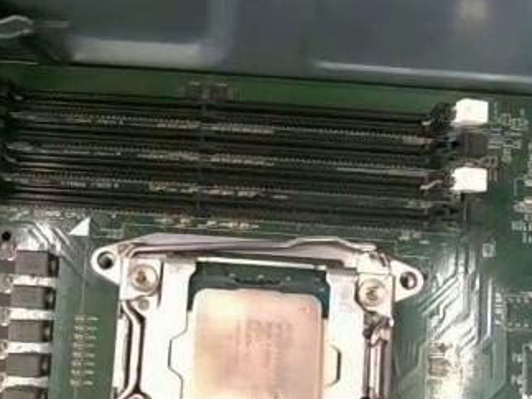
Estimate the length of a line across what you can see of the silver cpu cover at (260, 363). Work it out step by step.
True span: about 8.2 cm
Endpoints: (116, 359), (389, 367)
Apparent span = sqrt((389 - 116)^2 + (367 - 359)^2) = 273 px
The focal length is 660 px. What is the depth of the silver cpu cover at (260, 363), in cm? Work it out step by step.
Depth = focal length * true span / apparent span = 660 * 8.2 / 273 = 19.8 cm
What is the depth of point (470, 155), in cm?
19.1
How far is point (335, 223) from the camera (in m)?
0.20
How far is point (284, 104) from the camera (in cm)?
20.6
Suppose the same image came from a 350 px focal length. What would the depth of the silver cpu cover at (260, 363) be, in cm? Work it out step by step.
Depth = focal length * true span / apparent span = 350 * 8.2 / 273 = 10.5 cm
